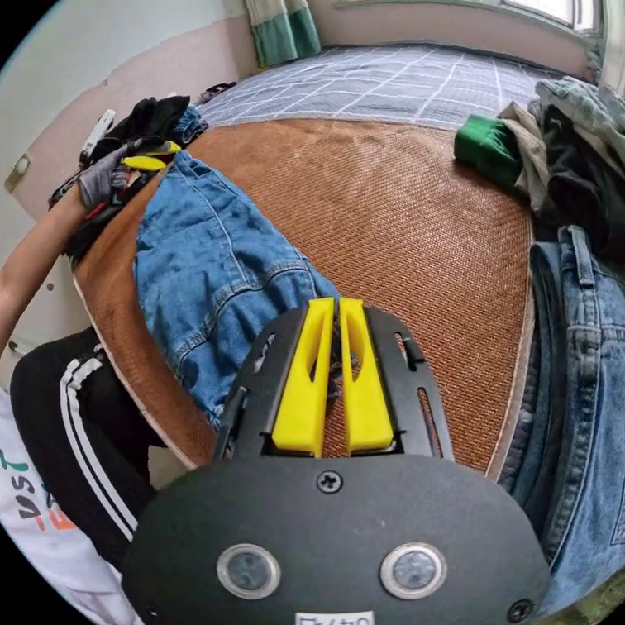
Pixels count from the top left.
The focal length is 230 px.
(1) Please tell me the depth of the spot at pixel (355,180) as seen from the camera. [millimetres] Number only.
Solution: 362
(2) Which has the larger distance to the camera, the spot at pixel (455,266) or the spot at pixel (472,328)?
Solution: spot at pixel (455,266)
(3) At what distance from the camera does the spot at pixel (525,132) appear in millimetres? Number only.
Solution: 196
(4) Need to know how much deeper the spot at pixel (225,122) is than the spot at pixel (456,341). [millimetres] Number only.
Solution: 490
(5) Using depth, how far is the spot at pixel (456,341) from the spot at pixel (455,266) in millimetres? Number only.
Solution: 96
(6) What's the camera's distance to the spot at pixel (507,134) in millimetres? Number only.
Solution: 242
